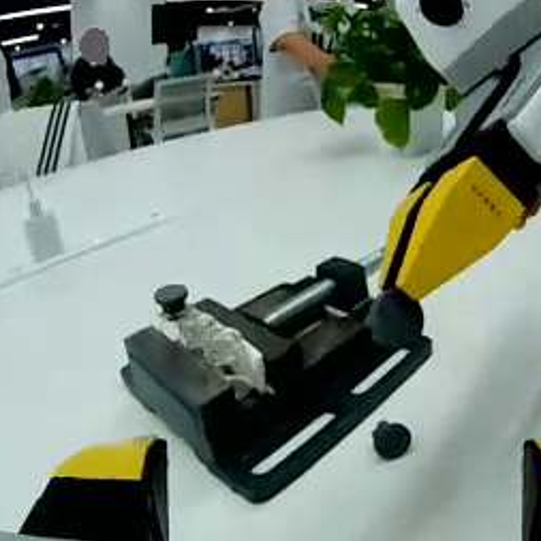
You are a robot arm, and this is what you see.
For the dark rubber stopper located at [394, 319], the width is 1.7 centimetres.
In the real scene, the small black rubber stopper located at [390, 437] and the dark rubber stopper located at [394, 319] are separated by 8.9 centimetres, point to point.
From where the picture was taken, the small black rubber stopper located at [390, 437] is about 19.9 centimetres away.
